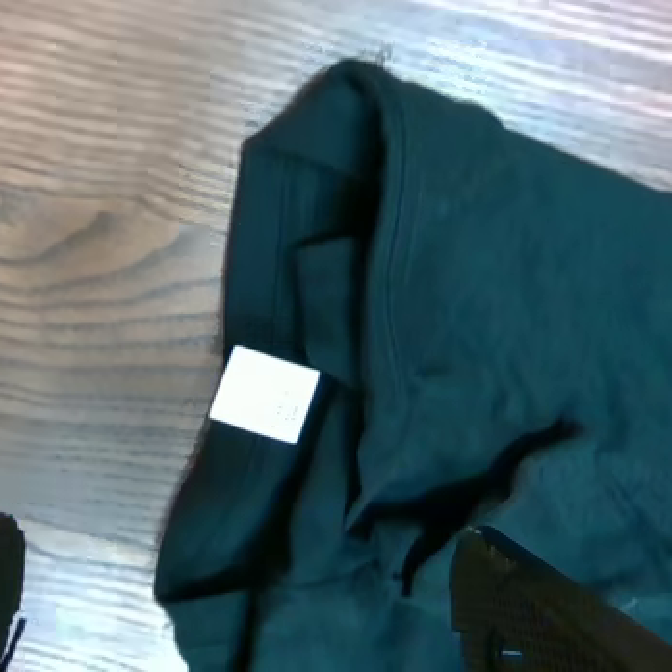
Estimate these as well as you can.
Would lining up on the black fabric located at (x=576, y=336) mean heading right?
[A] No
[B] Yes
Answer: [B]
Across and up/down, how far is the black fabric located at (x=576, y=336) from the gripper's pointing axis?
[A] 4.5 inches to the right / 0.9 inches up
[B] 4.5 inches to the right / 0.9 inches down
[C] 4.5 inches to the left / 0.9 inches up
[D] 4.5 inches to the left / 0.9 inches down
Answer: [B]
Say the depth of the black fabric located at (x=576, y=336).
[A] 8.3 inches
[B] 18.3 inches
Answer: [A]
